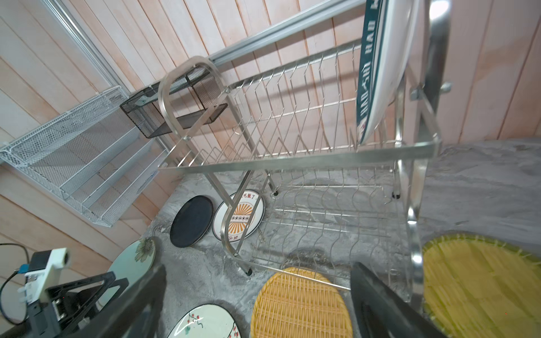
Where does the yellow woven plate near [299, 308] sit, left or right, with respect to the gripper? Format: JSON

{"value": "right"}

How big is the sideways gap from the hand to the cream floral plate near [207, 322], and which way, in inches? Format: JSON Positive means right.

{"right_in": -4.0}

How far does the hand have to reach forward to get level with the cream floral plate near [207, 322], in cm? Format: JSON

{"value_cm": 15.9}

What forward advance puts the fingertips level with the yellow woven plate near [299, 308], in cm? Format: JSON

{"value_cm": 14.2}

